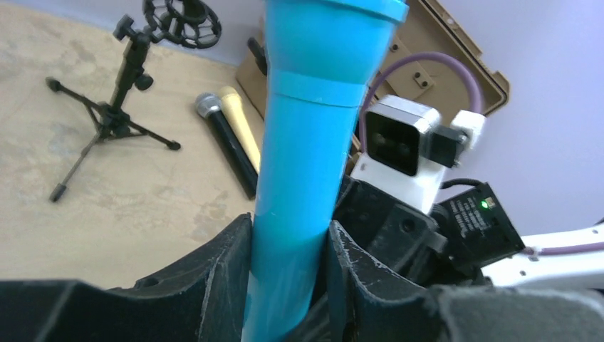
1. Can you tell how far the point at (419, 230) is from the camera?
17.0 cm
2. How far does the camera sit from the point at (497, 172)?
72.7 cm
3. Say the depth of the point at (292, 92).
10.1 cm
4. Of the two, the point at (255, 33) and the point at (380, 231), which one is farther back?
the point at (255, 33)
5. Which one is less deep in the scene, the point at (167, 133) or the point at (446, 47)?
the point at (167, 133)
